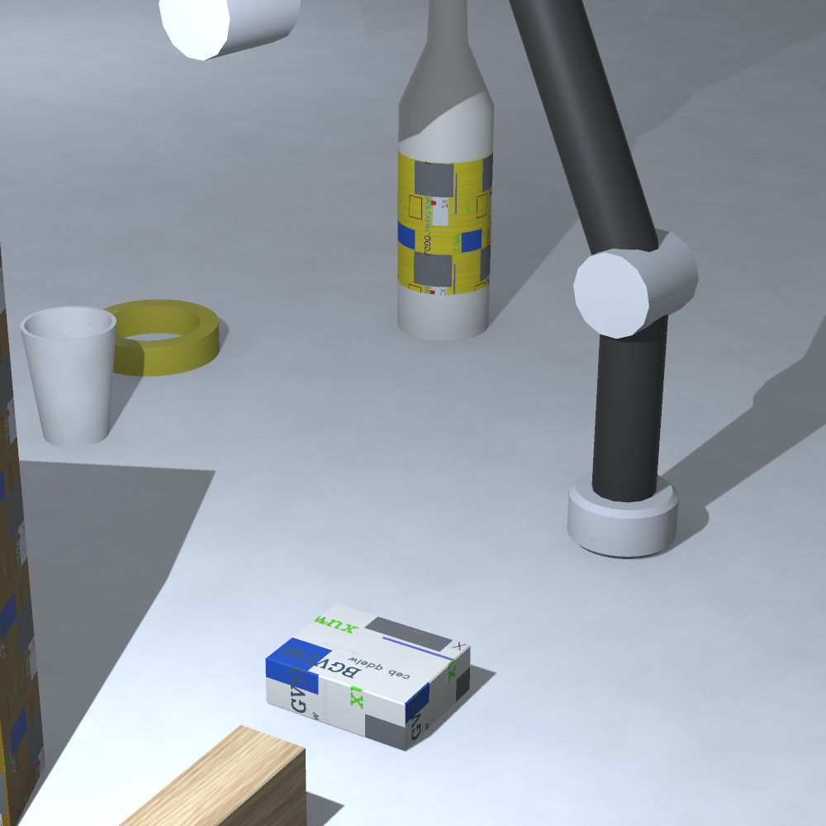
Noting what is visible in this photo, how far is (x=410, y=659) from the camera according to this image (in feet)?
3.370

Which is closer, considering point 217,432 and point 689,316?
point 217,432

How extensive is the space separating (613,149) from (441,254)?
392mm

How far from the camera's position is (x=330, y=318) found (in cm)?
157.5

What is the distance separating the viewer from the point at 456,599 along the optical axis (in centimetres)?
114.7

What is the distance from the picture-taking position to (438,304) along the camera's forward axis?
4.981 feet

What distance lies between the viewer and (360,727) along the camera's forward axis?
100.9 cm

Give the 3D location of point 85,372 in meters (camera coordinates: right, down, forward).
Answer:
(-0.229, -0.029, 1.313)

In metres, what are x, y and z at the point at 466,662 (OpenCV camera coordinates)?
(0.030, 0.138, 1.042)

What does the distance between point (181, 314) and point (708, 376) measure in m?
0.427

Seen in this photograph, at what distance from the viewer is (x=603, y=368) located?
116.6 cm

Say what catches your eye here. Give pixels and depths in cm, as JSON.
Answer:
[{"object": "cup", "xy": [71, 372], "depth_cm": 130.9}]

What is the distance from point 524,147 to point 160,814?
50.84 inches

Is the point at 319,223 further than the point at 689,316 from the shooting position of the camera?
Yes

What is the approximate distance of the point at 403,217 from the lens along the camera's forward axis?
4.949 feet

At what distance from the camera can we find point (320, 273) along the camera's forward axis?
167.4 centimetres

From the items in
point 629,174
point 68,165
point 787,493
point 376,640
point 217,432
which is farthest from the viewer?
point 68,165

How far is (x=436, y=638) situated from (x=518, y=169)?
3.286 ft
